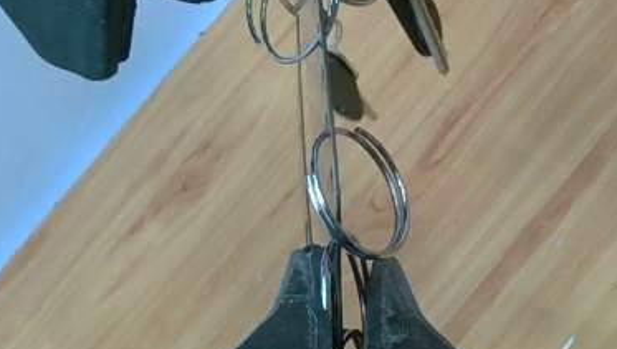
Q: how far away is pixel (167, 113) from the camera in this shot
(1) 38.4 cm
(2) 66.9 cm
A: (2)
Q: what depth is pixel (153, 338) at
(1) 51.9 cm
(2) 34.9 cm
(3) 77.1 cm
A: (1)
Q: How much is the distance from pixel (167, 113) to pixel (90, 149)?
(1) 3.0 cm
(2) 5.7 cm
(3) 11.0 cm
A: (3)
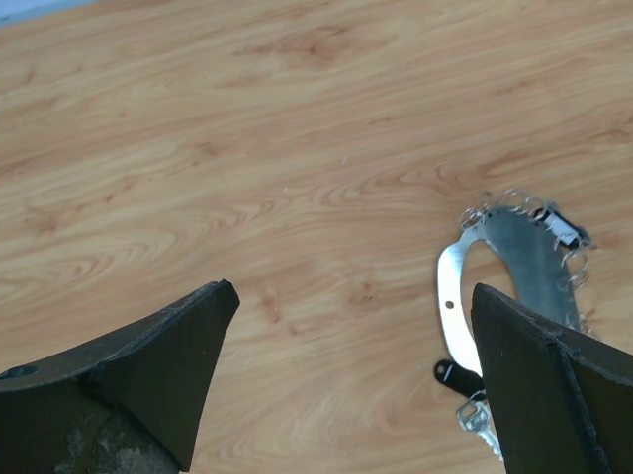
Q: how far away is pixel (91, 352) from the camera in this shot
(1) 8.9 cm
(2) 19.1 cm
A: (1)
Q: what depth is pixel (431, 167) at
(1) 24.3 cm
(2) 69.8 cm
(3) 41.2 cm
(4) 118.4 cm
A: (3)
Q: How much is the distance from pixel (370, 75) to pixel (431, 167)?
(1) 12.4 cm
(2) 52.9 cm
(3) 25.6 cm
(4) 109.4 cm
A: (1)
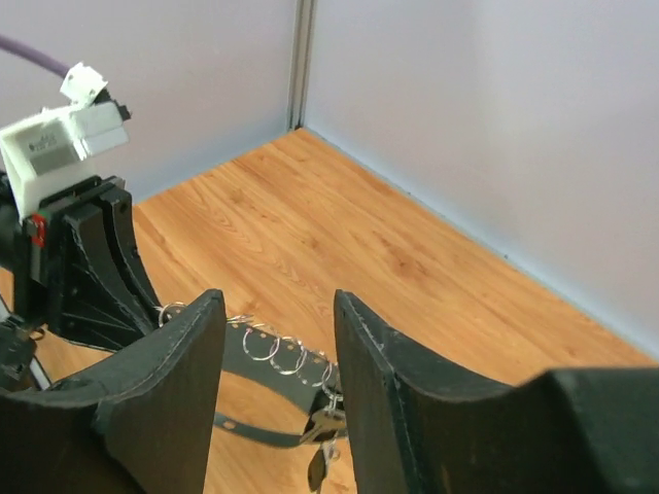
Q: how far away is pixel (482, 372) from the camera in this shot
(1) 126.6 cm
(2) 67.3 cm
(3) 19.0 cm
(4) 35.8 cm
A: (2)
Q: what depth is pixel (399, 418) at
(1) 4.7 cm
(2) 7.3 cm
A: (2)
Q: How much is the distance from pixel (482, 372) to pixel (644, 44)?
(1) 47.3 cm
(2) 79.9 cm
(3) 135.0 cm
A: (1)
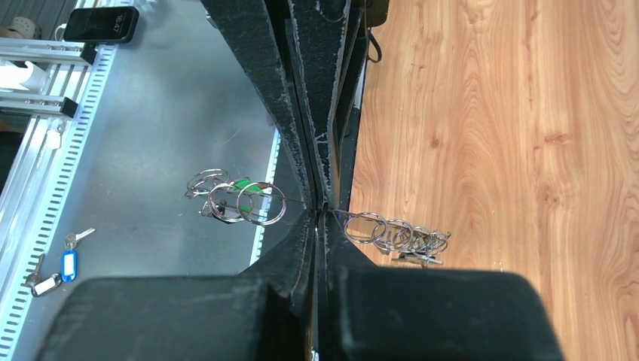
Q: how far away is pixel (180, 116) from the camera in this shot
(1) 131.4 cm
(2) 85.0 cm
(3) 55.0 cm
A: (3)
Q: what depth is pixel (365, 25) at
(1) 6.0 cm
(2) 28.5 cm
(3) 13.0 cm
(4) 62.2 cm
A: (3)
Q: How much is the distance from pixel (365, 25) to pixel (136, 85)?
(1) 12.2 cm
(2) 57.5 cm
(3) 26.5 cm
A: (2)
